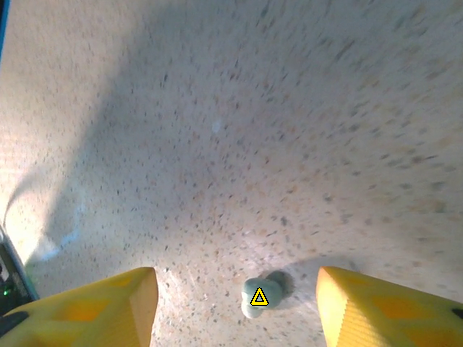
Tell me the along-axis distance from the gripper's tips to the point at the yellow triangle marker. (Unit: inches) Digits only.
1.4
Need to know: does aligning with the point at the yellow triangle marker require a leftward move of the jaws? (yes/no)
No
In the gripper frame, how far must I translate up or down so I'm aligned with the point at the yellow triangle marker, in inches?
down: 1.9
